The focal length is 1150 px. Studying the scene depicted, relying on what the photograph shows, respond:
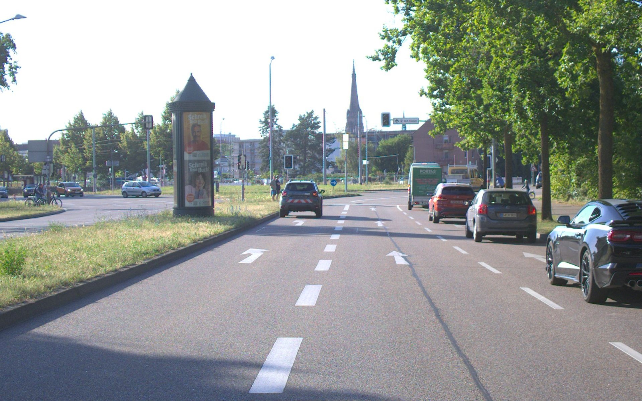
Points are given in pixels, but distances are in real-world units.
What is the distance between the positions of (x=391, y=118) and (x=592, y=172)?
1961cm

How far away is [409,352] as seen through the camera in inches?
414

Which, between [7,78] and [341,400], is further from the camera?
[7,78]

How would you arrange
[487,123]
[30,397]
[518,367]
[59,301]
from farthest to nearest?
[487,123] → [59,301] → [518,367] → [30,397]

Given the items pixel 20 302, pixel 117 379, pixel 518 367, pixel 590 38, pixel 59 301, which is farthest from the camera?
pixel 590 38

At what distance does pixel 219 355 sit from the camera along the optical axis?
10.3 m

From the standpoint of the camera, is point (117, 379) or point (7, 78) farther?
point (7, 78)

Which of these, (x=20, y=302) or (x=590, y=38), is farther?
(x=590, y=38)

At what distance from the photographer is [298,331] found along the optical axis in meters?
11.8

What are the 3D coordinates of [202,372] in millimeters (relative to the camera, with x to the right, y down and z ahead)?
(-942, 1422, 9298)

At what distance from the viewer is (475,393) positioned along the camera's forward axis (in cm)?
849

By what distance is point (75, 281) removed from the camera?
14974 mm

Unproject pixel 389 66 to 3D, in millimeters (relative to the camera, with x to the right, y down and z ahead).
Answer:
(2171, -3980, 35298)

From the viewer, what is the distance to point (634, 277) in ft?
43.6

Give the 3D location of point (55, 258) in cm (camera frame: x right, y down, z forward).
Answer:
(-431, 101, 1877)

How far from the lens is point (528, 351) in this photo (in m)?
10.7

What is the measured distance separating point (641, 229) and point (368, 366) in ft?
17.2

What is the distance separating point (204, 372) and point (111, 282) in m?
7.35

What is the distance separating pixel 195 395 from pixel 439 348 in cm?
318

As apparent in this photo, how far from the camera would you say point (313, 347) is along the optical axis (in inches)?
424

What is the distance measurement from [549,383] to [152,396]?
3027 millimetres

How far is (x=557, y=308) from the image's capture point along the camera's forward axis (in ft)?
46.7

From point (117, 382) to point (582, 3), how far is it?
22.2m
